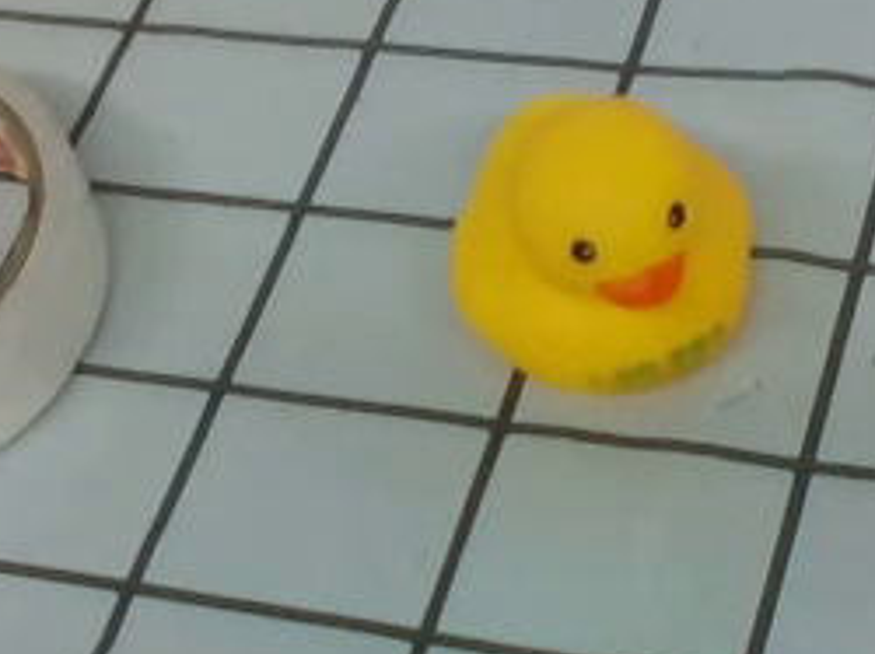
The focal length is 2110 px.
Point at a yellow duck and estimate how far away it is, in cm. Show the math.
Position in the image: (600, 257)
Opposite edges: (456, 243), (750, 243)
Apparent size = 750 − 456 = 294 px
Actual size ≈ 4.5 cm
Distance from the camera = focal length × actual size ÷ apparent size = 2110 × 4.5 ÷ 294 = 32.3 cm
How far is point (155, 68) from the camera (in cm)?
39.5
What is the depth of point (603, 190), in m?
0.307
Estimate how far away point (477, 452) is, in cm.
33.4
